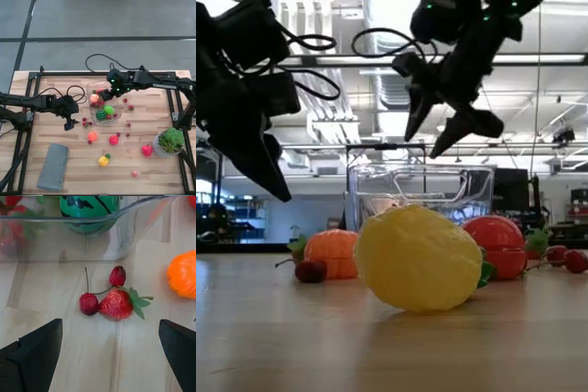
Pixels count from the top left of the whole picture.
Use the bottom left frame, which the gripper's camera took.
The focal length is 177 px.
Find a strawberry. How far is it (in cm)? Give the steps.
Pixel: (116, 302)
Opposite edges: (118, 319), (131, 287)
Size in pixels = √((131 − 118)² + (319 − 287)²) = 35 px
Actual size ≈ 3.6 cm
Depth = focal length × actual size / size in pixels = 177 × 3.6 / 35 = 18.2 cm
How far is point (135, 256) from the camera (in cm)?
21.3
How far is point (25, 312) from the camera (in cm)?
18.5
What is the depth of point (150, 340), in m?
0.189
